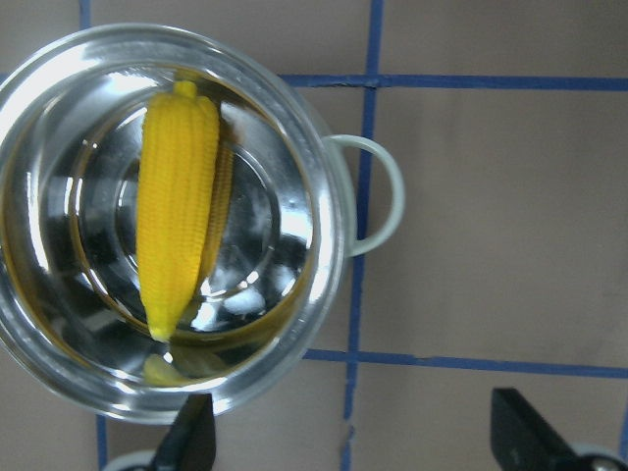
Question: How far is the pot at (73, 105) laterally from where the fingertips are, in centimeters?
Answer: left by 16.9

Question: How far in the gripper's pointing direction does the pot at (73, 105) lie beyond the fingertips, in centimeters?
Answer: 14.3

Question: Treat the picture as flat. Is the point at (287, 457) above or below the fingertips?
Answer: Below.

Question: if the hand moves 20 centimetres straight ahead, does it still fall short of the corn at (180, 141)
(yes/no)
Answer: No.

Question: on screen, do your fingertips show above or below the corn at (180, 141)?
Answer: Below.

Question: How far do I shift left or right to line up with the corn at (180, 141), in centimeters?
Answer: left by 10.2

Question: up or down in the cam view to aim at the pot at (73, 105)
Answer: up

